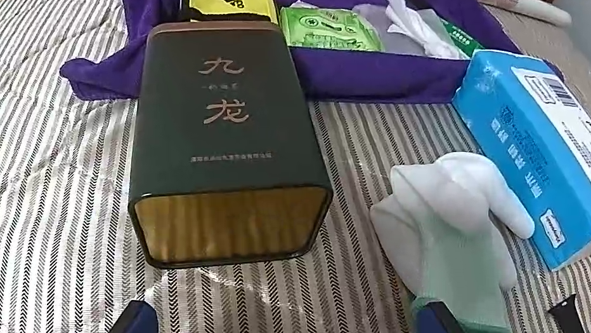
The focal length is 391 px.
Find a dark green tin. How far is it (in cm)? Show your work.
Location: (225, 136)
Opposite edges: (132, 148), (315, 133)
Span in the image = √((315 - 132)² + (148 - 133)²) = 184 px
Physical span ≈ 7.6 cm
Distance = focal length × physical span / span in the image = 391 × 7.6 / 184 = 16.1 cm
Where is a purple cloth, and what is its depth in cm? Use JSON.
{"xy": [357, 80], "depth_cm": 25.4}
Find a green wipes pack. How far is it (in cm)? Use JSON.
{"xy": [329, 28], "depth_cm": 26.8}
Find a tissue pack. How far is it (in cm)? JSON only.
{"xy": [548, 149], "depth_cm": 19.9}
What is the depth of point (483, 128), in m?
0.257
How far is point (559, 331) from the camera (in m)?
0.194
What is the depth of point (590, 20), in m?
0.517
